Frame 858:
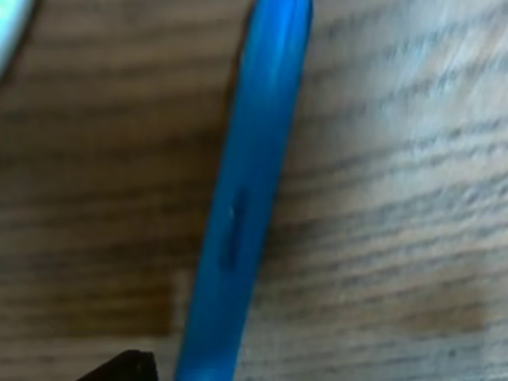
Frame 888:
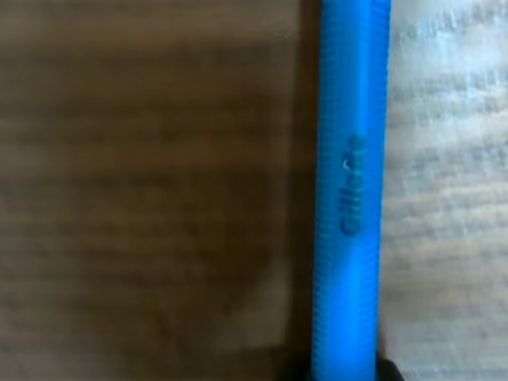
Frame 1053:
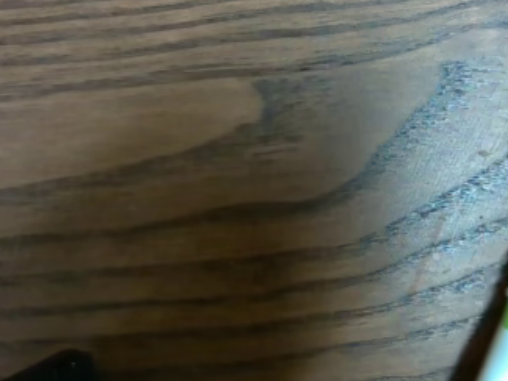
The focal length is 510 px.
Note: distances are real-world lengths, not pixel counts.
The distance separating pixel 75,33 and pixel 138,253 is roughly 2 inches.
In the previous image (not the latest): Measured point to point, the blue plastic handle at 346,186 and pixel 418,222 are 1 inch apart.
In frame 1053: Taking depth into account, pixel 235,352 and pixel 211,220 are 1 inch apart.
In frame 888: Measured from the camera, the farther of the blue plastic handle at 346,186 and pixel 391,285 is pixel 391,285.
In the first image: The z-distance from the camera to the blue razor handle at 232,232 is 4 inches.
